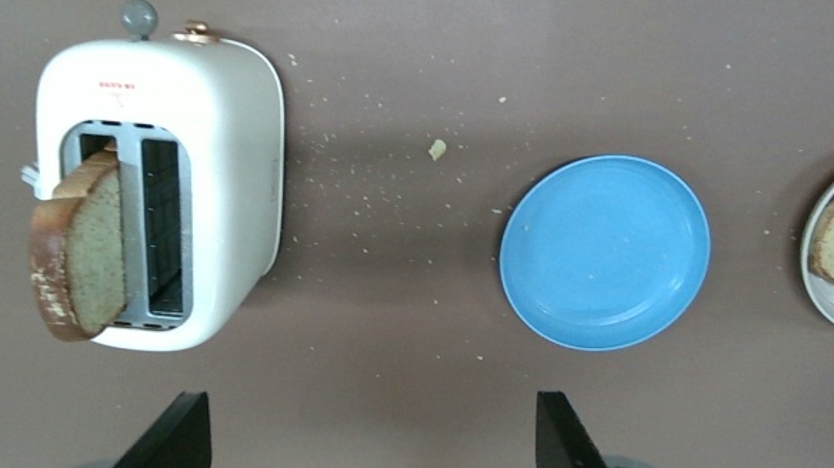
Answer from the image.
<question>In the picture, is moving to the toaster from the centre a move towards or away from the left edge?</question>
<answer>Towards.</answer>
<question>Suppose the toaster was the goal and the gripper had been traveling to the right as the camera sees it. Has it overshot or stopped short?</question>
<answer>Overshot.</answer>
